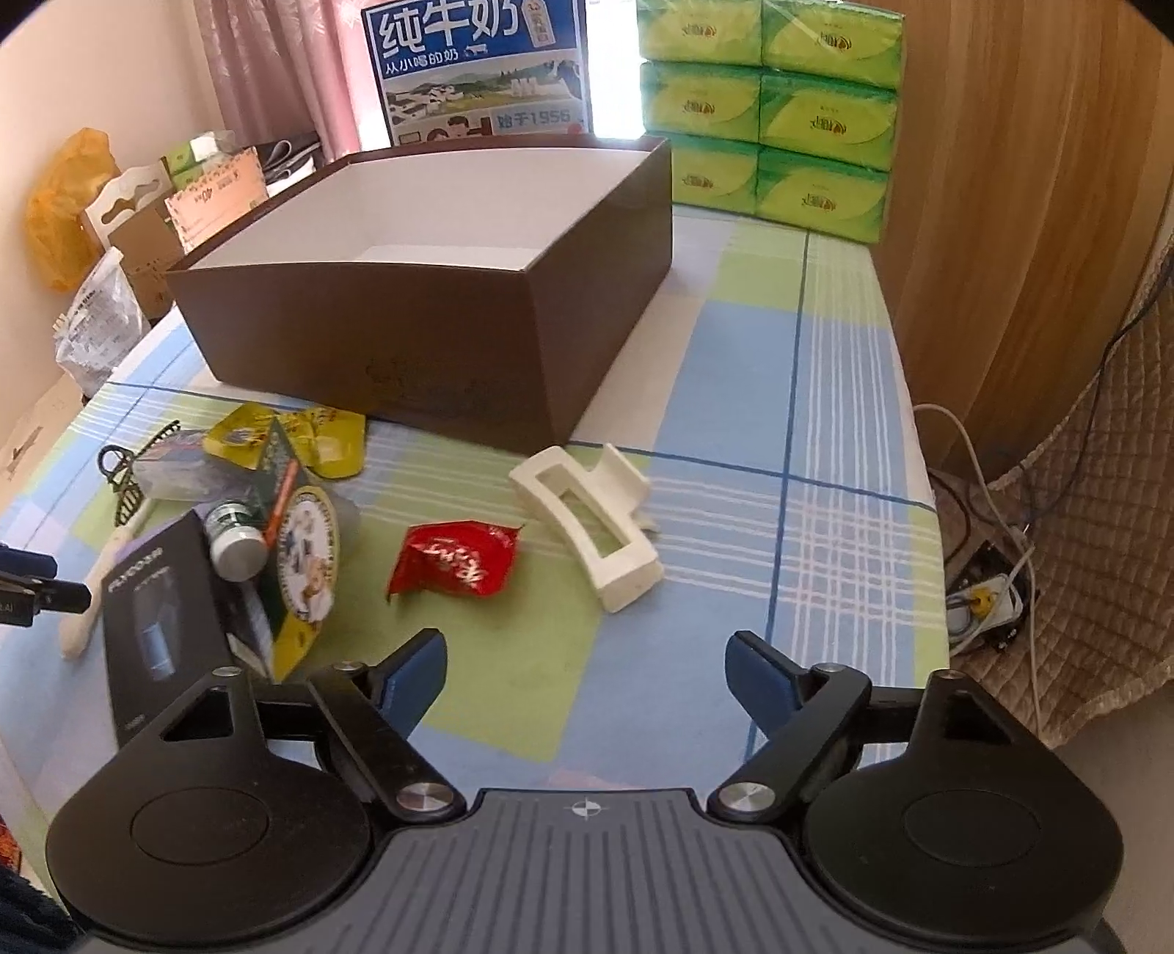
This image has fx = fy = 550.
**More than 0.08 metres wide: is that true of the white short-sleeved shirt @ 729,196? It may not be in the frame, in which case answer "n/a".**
n/a

**How wide is the red snack packet @ 456,561 from the gripper's point of view (meters)? No need to be exact. It may not be in the frame, in which case answer "n/a".**
0.03 metres.

**Is a big brown open box in the frame?**
Yes.

